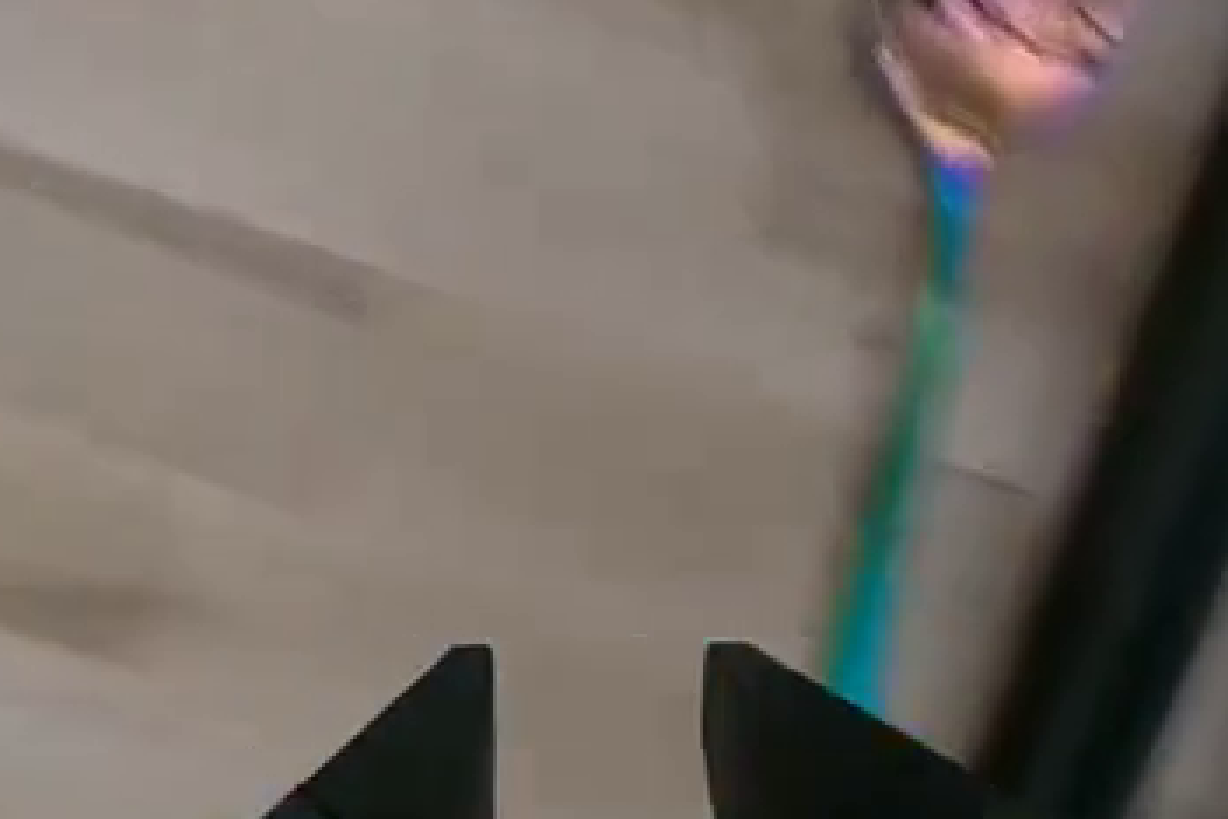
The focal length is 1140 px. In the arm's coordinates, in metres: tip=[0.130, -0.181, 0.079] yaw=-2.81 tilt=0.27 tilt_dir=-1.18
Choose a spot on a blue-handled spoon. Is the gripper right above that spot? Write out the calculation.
Blue-handled spoon: pixel (921, 379)
Spot straight below the gripper: (557, 557)
Error right in the image ≈ 0.061 m
Error up in the image ≈ 0.031 m
Image right, in the arm's axes = (cos(yaw), sin(yaw)) = (cos(-2.81), sin(-2.81)) = (-0.946, -0.326)
Image up, in the arm's axes = (-sin(yaw), cos(yaw)) = (0.326, -0.946)
Move = error right × image right + error up × image up = 0.061 × (-0.946, -0.326) + 0.031 × (0.326, -0.946) = (-0.048, -0.049) m
Goal = tip + move = (0.130, -0.181) + (-0.048, -0.049) = (0.082, -0.230) m
Distance to move = √((-0.048)² + (-0.049)²) = 0.069 m
Lined up (within 0.02 m)? 0.069 ≥ 0.02, so no
